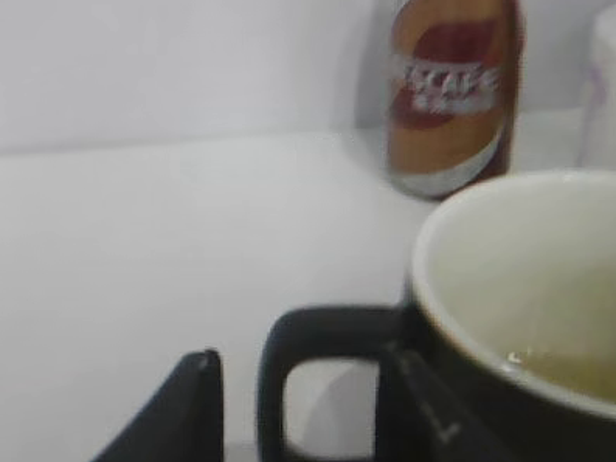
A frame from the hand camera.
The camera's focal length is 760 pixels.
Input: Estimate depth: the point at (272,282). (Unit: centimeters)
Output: 29.5 cm
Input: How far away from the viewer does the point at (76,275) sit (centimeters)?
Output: 30.2 cm
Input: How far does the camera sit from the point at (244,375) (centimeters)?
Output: 25.1 cm
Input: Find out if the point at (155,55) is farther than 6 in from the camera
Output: Yes
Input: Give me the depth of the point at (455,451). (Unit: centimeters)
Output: 8.8 cm
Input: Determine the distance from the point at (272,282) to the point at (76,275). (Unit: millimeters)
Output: 79 mm
